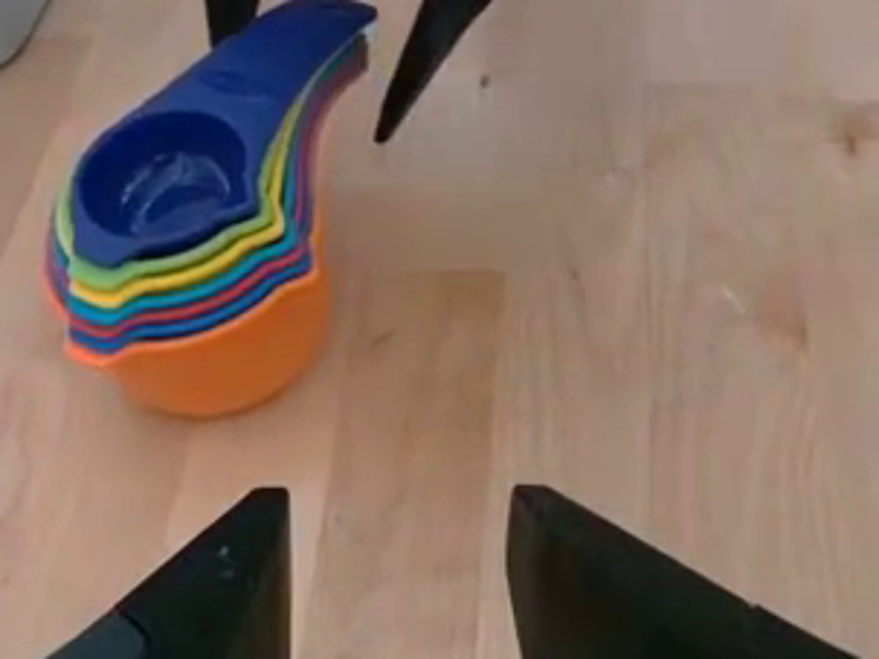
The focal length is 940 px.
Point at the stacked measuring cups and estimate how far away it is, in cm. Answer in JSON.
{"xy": [192, 256], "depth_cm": 25.5}
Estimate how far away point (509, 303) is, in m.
0.308
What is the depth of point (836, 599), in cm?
24.3
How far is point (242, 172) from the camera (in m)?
0.262
